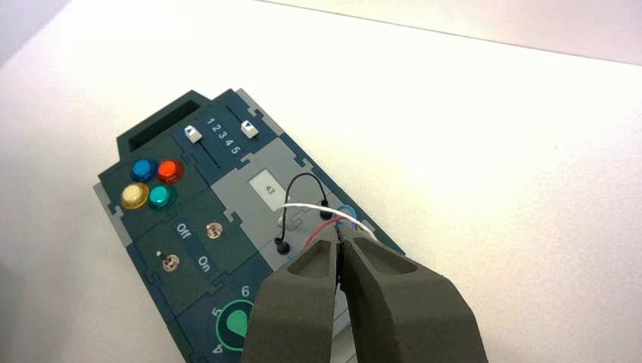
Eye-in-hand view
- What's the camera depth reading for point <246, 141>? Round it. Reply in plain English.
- Roughly 0.39 m from the viewpoint.
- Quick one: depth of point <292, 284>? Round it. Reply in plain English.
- I'd say 0.07 m.
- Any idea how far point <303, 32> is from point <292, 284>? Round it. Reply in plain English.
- About 0.60 m.
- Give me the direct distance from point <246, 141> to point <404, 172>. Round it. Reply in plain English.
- Just about 0.22 m.
